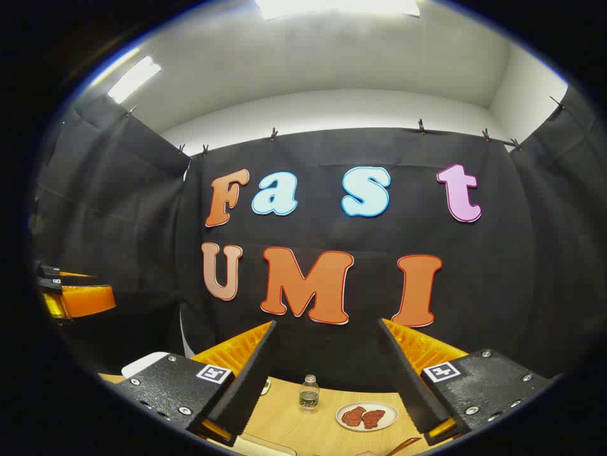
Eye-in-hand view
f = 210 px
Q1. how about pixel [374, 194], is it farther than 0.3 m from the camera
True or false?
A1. true

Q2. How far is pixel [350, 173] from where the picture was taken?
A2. Approximately 78.1 cm.

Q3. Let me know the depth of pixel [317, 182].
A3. Maybe 82.2 cm.

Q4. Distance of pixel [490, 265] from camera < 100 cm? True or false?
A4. true

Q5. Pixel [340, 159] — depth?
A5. It's about 82.3 cm away.

